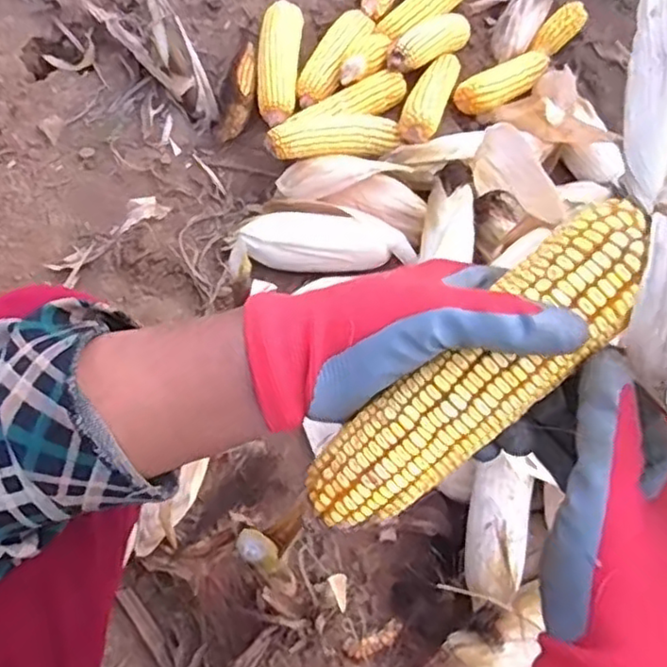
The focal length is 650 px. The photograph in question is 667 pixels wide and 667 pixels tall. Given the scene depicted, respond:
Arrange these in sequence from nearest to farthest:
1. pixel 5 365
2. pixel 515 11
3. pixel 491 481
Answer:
pixel 5 365 → pixel 491 481 → pixel 515 11

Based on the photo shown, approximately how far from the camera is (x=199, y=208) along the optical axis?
0.90 m

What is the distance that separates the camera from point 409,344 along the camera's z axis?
0.908 feet

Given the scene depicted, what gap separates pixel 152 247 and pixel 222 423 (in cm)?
60.8

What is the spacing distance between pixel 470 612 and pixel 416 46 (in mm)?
733

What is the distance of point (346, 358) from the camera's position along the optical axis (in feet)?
0.94

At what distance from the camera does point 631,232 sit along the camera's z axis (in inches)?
10.97

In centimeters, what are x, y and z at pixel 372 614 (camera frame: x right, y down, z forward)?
(4.0, 29.2, 69.8)

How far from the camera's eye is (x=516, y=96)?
952mm

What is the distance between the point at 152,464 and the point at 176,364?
0.06 metres

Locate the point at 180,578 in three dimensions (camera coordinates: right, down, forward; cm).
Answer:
(-16.2, 25.9, 70.4)

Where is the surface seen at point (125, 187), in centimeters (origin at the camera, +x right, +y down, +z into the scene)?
(-29.3, -20.6, 90.6)

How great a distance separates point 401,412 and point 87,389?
138mm

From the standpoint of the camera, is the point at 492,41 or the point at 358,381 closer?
the point at 358,381

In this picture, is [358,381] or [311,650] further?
[311,650]

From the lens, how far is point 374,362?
0.29m

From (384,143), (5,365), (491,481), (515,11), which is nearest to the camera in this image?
(5,365)

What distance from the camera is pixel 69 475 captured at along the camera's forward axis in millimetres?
288

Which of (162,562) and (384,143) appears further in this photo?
(384,143)

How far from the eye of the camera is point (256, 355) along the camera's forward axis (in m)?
0.29

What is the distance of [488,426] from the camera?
287 mm

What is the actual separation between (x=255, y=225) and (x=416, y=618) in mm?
507

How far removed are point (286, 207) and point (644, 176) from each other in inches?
24.02
